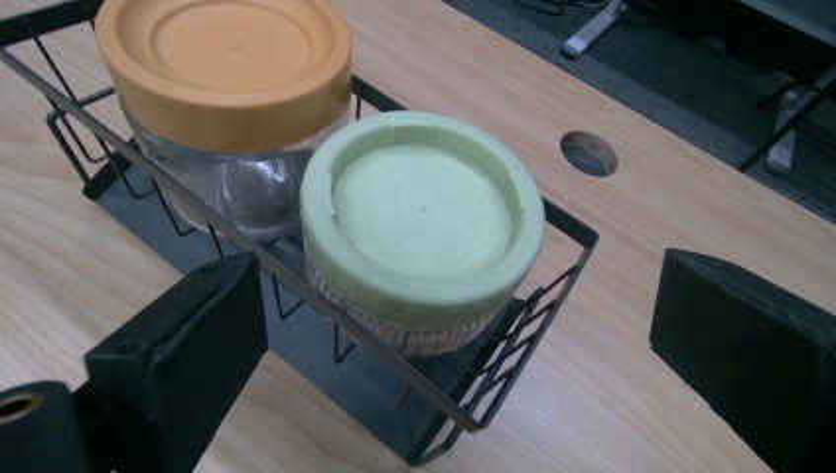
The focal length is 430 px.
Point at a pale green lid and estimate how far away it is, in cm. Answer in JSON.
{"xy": [422, 211], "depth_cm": 14.4}
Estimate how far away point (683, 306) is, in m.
0.080
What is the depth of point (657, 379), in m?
0.251
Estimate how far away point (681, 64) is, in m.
1.682
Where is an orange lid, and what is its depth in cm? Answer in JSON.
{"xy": [223, 64], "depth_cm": 14.1}
